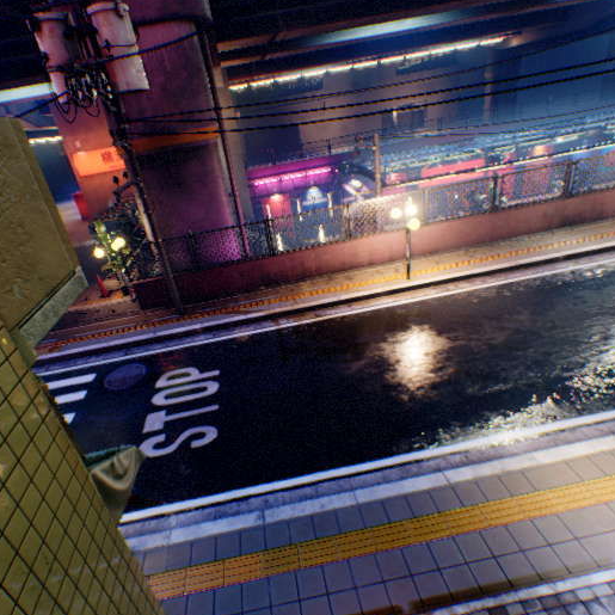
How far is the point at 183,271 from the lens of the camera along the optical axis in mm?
12131

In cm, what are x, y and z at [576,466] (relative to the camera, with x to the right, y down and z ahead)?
(384, 229, 582)

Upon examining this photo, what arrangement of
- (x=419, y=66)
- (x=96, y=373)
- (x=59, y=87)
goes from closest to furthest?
(x=59, y=87), (x=96, y=373), (x=419, y=66)

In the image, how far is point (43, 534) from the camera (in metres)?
1.81

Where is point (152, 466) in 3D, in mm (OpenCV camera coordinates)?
(-2889, 2943, 6859)

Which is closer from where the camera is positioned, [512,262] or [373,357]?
[373,357]

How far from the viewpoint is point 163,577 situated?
491 cm

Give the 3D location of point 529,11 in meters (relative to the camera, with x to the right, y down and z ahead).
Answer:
(12.11, -16.29, 22.10)

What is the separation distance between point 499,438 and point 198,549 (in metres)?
5.05

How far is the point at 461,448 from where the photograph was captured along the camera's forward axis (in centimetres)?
655

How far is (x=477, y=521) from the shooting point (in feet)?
17.2

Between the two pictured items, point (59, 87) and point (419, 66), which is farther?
point (419, 66)

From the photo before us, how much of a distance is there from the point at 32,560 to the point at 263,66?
33.9 m

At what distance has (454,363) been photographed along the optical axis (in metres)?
8.52

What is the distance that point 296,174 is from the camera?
33609 millimetres

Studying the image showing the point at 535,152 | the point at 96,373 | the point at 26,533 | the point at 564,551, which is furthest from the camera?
the point at 535,152

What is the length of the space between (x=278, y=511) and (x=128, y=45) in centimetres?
971

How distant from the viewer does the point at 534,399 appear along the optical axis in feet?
24.1

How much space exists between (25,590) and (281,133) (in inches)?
2253

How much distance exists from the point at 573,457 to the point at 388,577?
334 cm

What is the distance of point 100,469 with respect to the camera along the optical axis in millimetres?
2656

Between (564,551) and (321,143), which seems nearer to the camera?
(564,551)

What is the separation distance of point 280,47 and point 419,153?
13.1m
